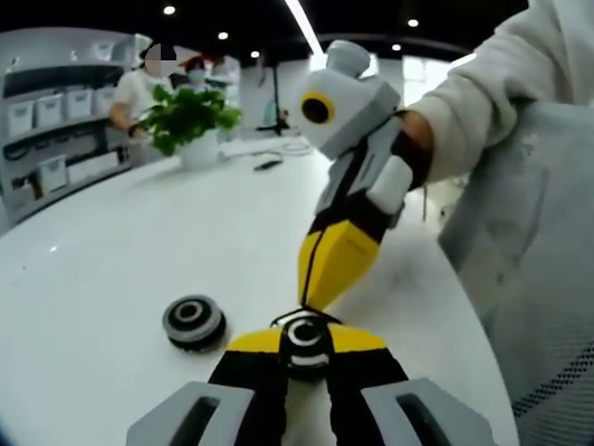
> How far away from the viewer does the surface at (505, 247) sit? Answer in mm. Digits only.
170
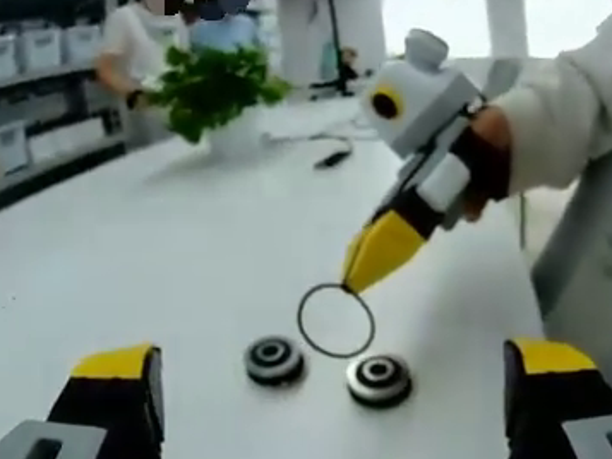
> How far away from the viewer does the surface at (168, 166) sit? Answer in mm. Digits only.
946
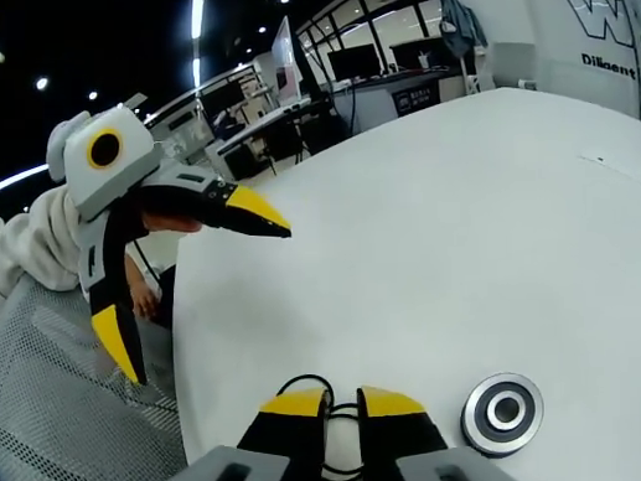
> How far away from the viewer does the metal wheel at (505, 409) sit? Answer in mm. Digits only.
77
